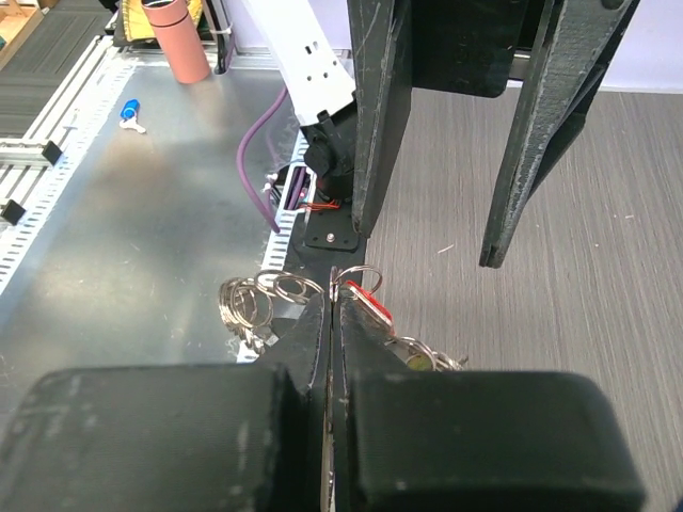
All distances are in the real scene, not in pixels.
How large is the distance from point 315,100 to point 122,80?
493 mm

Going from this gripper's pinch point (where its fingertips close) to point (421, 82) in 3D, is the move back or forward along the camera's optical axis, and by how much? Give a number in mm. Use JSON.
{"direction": "forward", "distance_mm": 29}

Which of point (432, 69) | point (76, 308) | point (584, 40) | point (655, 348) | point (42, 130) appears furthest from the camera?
point (42, 130)

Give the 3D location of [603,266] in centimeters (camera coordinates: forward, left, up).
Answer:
(49.6, -31.2, -1.3)

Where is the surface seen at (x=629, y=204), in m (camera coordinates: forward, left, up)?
(0.537, -0.371, 0.066)

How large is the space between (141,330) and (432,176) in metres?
0.424

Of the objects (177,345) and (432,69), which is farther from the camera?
(177,345)

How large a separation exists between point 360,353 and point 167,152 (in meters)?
0.640

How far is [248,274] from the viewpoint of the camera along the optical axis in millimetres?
523

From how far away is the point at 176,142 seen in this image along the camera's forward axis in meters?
0.647

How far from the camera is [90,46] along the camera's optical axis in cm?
78.9

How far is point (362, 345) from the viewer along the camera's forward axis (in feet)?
0.313

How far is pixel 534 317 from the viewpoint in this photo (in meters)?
0.470

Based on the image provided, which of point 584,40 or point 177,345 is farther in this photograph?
point 177,345

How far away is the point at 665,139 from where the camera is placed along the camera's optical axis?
587 mm

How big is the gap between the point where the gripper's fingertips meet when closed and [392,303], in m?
0.349

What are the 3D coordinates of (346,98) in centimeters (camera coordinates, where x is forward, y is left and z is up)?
(44.3, -0.3, 16.6)

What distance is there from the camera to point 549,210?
540mm

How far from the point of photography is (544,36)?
11.7 centimetres

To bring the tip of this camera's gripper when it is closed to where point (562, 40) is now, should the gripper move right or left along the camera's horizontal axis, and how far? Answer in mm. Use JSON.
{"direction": "right", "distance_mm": 63}

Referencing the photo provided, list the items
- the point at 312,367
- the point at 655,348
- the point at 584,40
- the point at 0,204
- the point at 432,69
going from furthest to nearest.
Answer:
the point at 0,204 → the point at 655,348 → the point at 432,69 → the point at 584,40 → the point at 312,367

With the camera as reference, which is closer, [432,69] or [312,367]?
[312,367]

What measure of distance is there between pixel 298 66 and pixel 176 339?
0.332 meters

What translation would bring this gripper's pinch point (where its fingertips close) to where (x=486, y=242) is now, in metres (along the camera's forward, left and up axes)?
(-0.016, -0.049, 0.022)

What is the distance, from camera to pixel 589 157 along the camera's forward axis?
22.83 inches

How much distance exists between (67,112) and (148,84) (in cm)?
14.1

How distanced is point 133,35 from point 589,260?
0.819 meters
